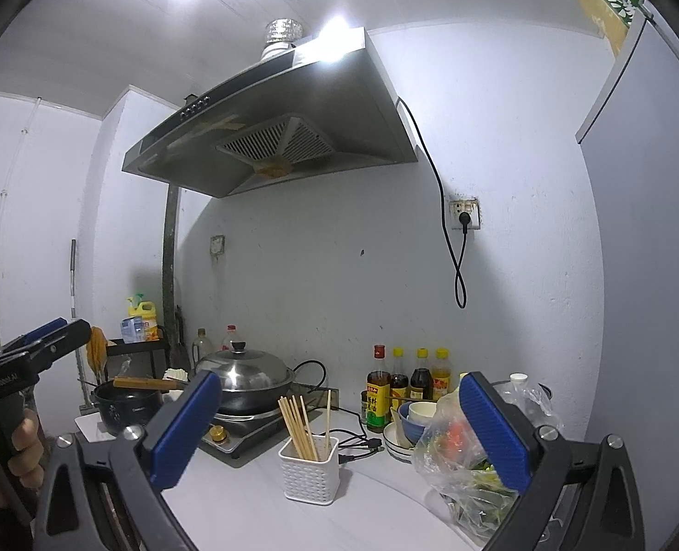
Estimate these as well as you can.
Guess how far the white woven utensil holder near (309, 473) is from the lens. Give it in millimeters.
About 421 millimeters

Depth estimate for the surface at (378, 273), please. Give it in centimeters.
About 89.0 centimeters

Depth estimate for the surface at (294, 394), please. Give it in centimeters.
About 85.5 centimeters

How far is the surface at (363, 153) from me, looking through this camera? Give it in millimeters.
About 871 millimeters

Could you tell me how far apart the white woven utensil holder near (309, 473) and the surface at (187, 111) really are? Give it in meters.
About 0.872 meters

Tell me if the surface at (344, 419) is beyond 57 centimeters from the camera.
Yes

